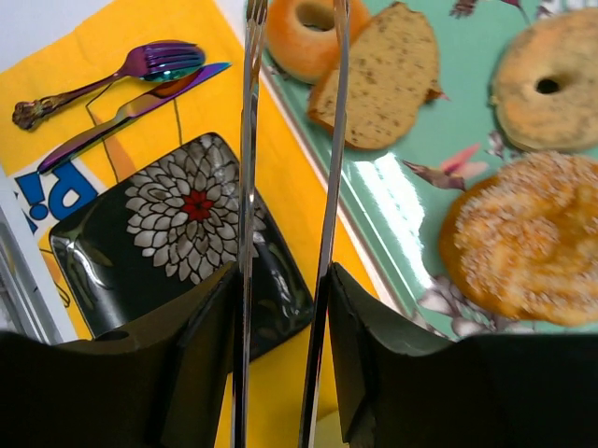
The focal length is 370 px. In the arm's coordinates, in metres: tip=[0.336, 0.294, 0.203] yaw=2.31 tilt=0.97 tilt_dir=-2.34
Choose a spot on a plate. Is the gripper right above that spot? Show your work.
Plate: pixel (397, 210)
Going straight down, the gripper lands at: (309, 263)
Offset right in the picture ≈ 0.077 m
Offset up in the picture ≈ 0.049 m
Picture right, in the arm's axes = (cos(yaw), sin(yaw)) = (cos(2.31), sin(2.31)) = (-0.674, 0.739)
Picture up, in the arm's axes = (-sin(yaw), cos(yaw)) = (-0.739, -0.674)
Move = offset right × picture right + offset up × picture up = 0.077 × (-0.674, 0.739) + 0.049 × (-0.739, -0.674) = (-0.088, 0.024) m
Target = tip + move = (0.336, 0.294) + (-0.088, 0.024) = (0.248, 0.318) m
Length of the move = √((-0.088)² + 0.024²) = 0.091 m
Lined up (within 0.02 m)? 0.091 ≥ 0.02, so no
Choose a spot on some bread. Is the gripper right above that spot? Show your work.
Bread: pixel (518, 246)
Going straight down, the gripper lands at: (309, 263)
Offset right in the picture ≈ 0.143 m
Offset up in the picture ≈ 0.014 m
Picture right, in the arm's axes = (cos(yaw), sin(yaw)) = (cos(2.31), sin(2.31)) = (-0.674, 0.739)
Picture up, in the arm's axes = (-sin(yaw), cos(yaw)) = (-0.739, -0.674)
Move = offset right × picture right + offset up × picture up = 0.143 × (-0.674, 0.739) + 0.014 × (-0.739, -0.674) = (-0.107, 0.096) m
Target = tip + move = (0.336, 0.294) + (-0.107, 0.096) = (0.229, 0.390) m
Length of the move = √((-0.107)² + 0.096²) = 0.144 m
Lined up (within 0.02 m)? 0.144 ≥ 0.02, so no
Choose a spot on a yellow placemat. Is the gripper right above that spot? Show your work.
Yellow placemat: pixel (92, 51)
Going straight down, the gripper lands at: (309, 263)
Offset right in the picture ≈ -0.217 m
Offset up in the picture ≈ 0.206 m
Picture right, in the arm's axes = (cos(yaw), sin(yaw)) = (cos(2.31), sin(2.31)) = (-0.674, 0.739)
Picture up, in the arm's axes = (-sin(yaw), cos(yaw)) = (-0.739, -0.674)
Move = offset right × picture right + offset up × picture up = -0.217 × (-0.674, 0.739) + 0.206 × (-0.739, -0.674) = (-0.006, -0.299) m
Target = tip + move = (0.336, 0.294) + (-0.006, -0.299) = (0.330, -0.005) m
Length of the move = √((-0.006)² + (-0.299)²) = 0.299 m
Lined up (within 0.02 m)? 0.299 ≥ 0.02, so no
